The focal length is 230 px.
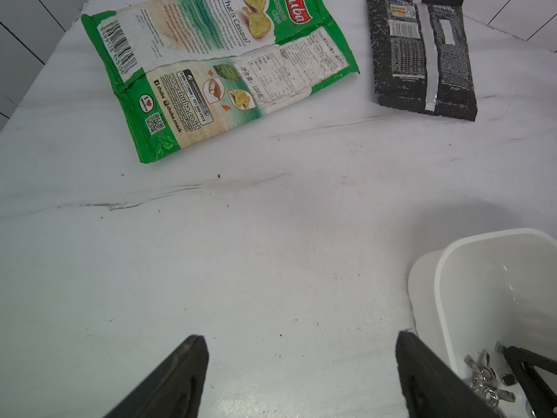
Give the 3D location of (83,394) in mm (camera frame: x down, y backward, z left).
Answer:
(156, -219, 176)

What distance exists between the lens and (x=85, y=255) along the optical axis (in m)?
0.241

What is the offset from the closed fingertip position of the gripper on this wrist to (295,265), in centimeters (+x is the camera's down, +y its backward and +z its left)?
(0.9, -16.4, -1.5)

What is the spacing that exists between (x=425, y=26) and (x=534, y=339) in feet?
1.341

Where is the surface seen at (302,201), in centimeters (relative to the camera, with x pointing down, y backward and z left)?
(-0.8, -27.5, -2.9)

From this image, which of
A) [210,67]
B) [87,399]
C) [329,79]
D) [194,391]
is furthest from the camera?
[329,79]

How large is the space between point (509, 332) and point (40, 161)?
558mm

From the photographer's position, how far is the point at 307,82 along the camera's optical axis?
0.979 ft

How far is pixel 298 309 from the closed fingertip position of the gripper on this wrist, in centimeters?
16.5

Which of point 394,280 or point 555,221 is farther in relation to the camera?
point 555,221

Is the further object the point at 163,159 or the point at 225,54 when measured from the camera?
the point at 225,54

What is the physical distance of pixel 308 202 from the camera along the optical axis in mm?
275

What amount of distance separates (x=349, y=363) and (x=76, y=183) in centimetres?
33.6

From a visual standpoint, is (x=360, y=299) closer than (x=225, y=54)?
Yes

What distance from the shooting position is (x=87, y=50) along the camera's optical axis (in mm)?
283

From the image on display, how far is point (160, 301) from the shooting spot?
9.42 inches

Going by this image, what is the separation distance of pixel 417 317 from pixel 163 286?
27.0cm

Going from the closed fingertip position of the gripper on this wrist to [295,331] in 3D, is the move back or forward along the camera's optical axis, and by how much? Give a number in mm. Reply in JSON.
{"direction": "forward", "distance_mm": 151}

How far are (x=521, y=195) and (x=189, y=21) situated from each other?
0.483 meters

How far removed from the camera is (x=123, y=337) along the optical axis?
23.0cm

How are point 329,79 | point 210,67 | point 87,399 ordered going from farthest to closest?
1. point 329,79
2. point 210,67
3. point 87,399

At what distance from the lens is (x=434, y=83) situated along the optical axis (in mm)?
308

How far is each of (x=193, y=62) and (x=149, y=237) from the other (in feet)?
0.625

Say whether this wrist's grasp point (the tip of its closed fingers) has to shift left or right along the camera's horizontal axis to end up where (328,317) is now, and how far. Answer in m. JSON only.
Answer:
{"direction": "right", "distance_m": 0.050}

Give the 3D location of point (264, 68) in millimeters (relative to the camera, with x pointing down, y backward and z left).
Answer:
(-165, -294, 17)

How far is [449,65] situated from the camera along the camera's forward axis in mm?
314

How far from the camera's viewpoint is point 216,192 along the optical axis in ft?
0.874
